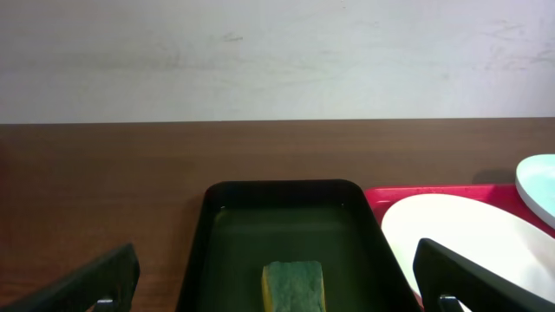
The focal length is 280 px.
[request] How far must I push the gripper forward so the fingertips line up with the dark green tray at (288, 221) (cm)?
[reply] ~20.2 centimetres
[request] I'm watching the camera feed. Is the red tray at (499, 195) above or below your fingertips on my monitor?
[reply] above
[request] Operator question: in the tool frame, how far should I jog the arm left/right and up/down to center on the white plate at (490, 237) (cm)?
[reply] 24.6 centimetres right; 15.3 centimetres down
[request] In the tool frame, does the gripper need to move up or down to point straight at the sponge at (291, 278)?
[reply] down
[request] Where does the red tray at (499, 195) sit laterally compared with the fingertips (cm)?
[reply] 30.8 centimetres right
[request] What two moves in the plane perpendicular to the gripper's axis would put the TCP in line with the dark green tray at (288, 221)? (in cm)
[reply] 1.2 centimetres right; 14.9 centimetres down
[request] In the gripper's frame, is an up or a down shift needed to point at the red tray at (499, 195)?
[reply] down
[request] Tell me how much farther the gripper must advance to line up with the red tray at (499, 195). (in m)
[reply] ~0.254 metres
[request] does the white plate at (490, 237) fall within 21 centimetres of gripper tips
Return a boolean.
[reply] false
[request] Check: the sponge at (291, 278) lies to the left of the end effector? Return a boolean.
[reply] false
